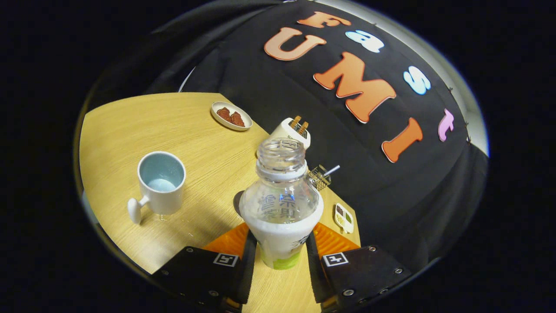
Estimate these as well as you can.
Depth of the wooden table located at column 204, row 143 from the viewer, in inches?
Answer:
15.1 inches.
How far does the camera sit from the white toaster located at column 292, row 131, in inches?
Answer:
16.3 inches.
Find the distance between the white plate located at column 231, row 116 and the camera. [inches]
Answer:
22.5 inches.
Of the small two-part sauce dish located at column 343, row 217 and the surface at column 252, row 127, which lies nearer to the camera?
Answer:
The small two-part sauce dish located at column 343, row 217.
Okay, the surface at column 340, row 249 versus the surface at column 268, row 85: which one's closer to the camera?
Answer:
The surface at column 340, row 249.
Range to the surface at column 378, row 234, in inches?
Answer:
30.8 inches.
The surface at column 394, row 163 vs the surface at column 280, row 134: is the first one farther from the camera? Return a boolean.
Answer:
True
